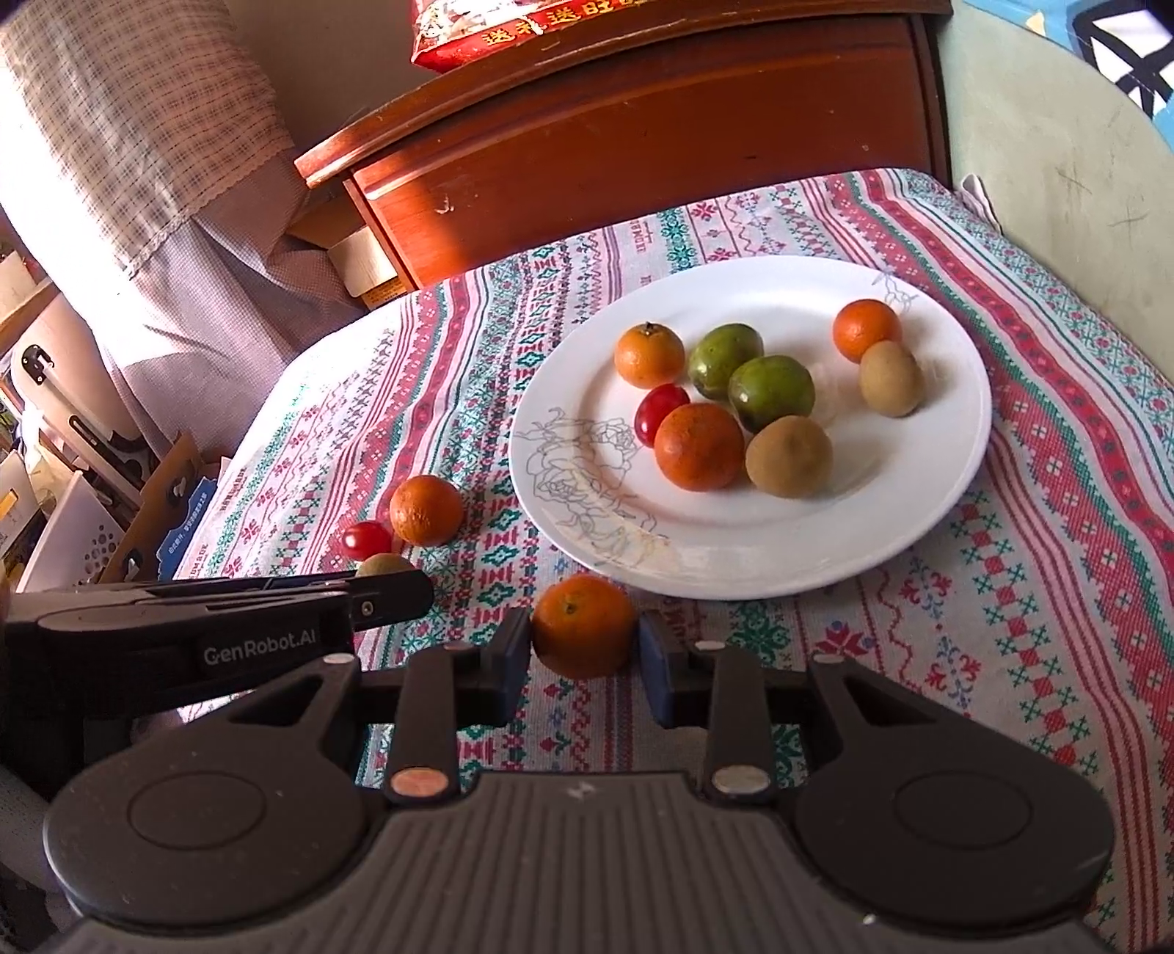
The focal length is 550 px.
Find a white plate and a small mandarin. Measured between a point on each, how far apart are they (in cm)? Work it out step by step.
White plate: at (954, 456), depth ≈ 14.9 cm
Small mandarin: at (582, 625), depth ≈ 13.3 cm
Difference in the image plane ≈ 13.1 cm
Depth difference = 14.9 − 13.3 = 1.6 cm
Distance = √(difference in the image plane² + depth difference²) = √(13.1² + 1.6²) = 13.2 cm
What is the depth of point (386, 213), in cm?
36.9
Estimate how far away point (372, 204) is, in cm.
36.4
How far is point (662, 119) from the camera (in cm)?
29.7
